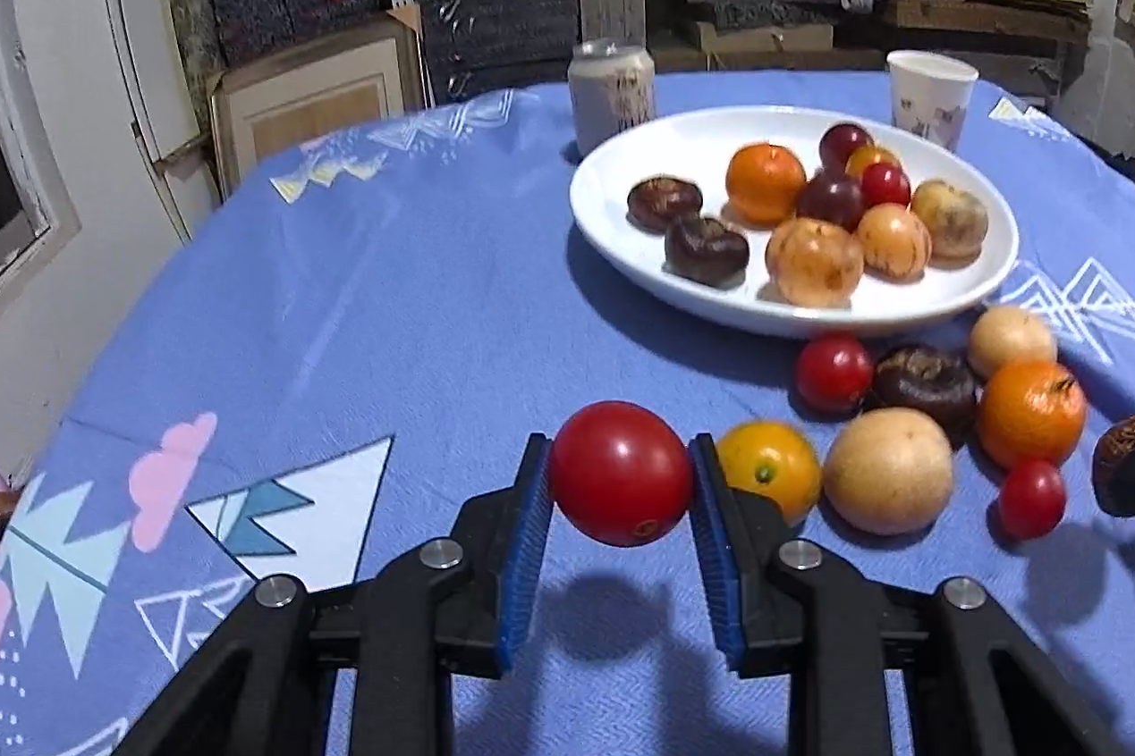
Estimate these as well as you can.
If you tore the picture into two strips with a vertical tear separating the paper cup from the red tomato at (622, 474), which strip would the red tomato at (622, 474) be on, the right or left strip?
Left
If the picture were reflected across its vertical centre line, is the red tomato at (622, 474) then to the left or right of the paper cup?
Right
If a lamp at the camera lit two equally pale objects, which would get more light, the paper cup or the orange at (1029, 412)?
The orange
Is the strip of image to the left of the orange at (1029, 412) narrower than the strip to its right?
No
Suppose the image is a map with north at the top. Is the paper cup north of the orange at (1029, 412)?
Yes
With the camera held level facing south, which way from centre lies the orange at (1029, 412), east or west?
West
